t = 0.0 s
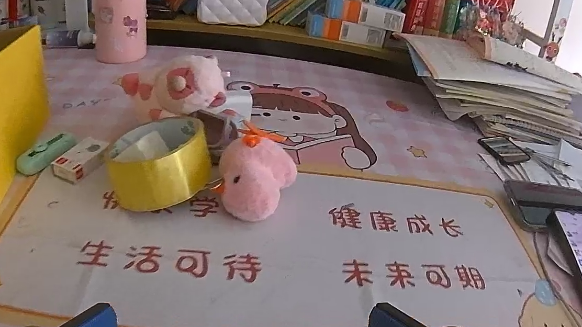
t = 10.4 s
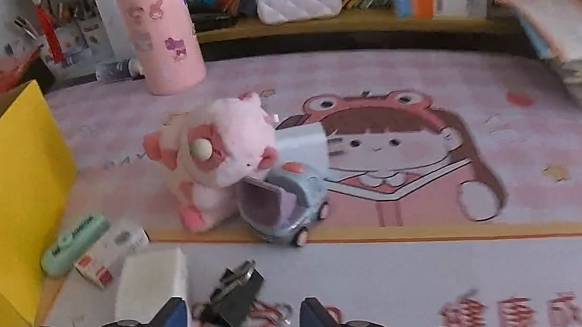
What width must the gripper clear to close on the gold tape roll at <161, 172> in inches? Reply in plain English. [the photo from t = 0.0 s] 3.3 inches
